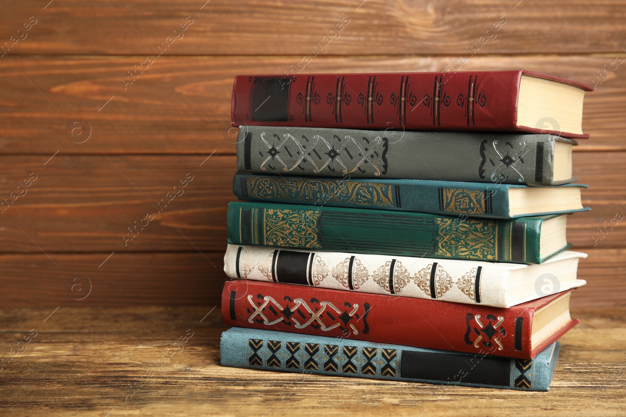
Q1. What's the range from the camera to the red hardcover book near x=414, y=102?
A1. 493 millimetres

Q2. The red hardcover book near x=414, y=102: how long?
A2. 214 millimetres

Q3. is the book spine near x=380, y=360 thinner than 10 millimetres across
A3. No

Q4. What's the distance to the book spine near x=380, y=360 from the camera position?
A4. 501 millimetres

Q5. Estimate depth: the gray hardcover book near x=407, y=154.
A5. 500 millimetres

